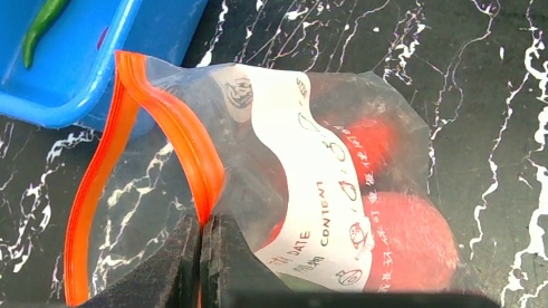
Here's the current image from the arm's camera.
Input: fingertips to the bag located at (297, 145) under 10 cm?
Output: Yes.
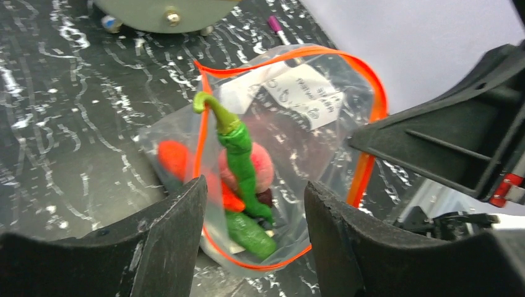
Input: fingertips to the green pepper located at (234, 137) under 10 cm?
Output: Yes.
